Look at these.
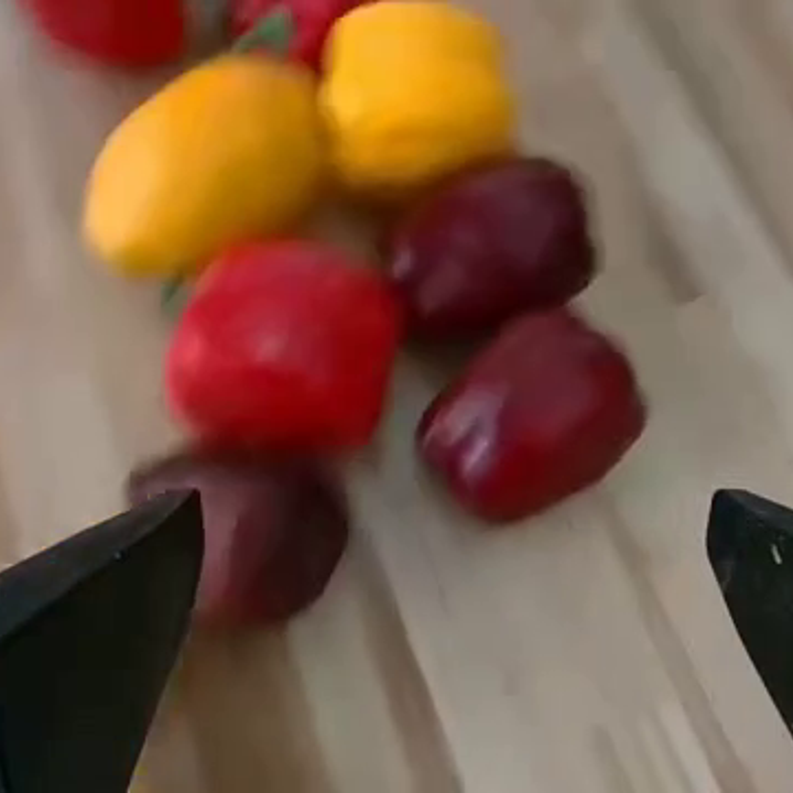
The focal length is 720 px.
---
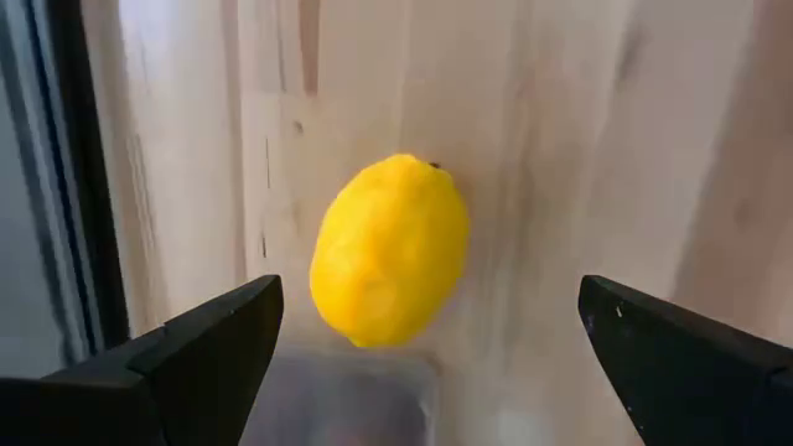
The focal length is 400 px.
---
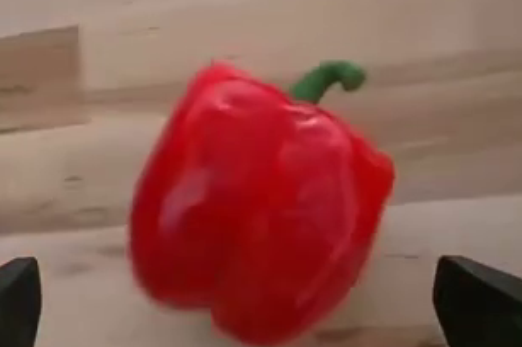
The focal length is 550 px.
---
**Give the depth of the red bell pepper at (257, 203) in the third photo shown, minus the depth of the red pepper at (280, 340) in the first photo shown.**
-6.8 cm

